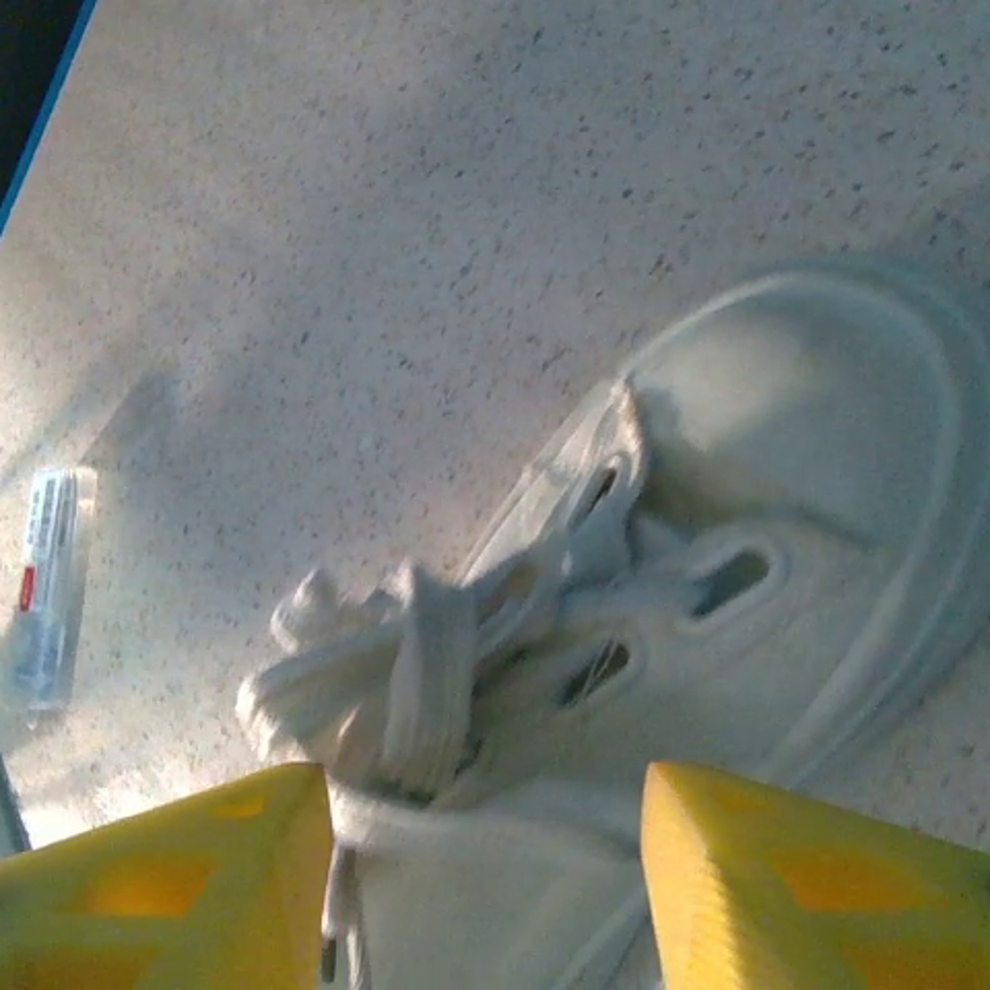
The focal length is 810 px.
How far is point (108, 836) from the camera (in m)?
0.073
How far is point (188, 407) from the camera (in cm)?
38.2
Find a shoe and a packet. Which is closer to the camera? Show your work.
Shoe: pixel (801, 518), depth ~ 14.3 cm
Packet: pixel (50, 588), depth ~ 40.9 cm
Depths: 14.3 < 40.9
Answer: shoe
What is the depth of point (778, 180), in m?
0.212
